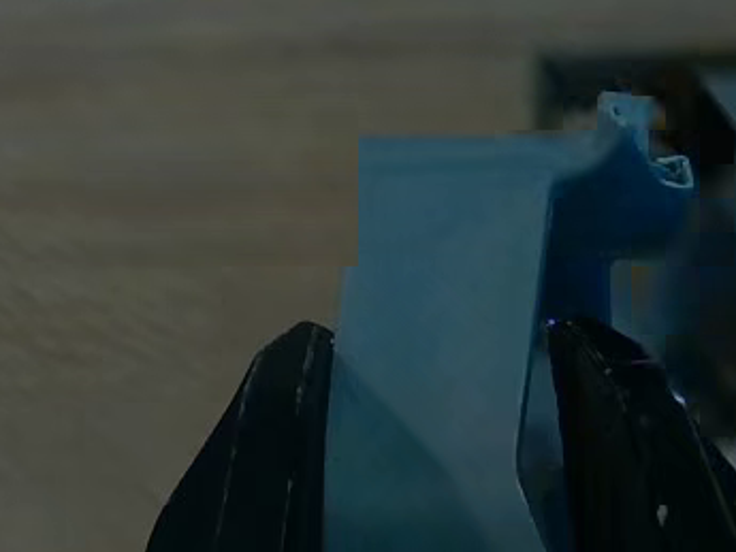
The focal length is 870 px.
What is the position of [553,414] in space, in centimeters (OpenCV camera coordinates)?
(2.0, 1.5, 9.7)

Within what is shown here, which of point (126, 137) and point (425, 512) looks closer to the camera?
point (425, 512)

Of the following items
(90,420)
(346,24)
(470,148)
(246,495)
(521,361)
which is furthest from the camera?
(346,24)

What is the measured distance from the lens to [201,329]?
30.7 cm

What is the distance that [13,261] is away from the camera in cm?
34.6

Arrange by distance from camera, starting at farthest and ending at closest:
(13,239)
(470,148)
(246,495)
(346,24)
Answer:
(346,24), (13,239), (470,148), (246,495)

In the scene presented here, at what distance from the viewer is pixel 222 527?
2.84 inches

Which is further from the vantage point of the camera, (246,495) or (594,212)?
(594,212)

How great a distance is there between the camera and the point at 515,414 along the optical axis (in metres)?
0.093

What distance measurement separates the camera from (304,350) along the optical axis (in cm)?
9.0

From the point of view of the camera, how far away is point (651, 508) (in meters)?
0.073

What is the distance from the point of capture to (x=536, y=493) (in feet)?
0.302

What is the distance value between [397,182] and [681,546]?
2.45 inches

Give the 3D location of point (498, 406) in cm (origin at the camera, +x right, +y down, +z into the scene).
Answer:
(1.4, 1.4, 9.5)

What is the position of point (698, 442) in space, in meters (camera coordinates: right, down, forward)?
(0.030, 0.015, 0.078)

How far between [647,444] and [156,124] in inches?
14.15

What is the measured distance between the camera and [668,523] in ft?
0.234

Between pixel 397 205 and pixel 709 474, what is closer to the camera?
pixel 709 474

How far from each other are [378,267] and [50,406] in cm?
21.8

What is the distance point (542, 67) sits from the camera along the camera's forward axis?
395mm

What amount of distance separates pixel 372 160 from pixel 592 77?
28.9 cm

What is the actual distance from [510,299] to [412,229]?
1.7cm

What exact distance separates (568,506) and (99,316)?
259mm
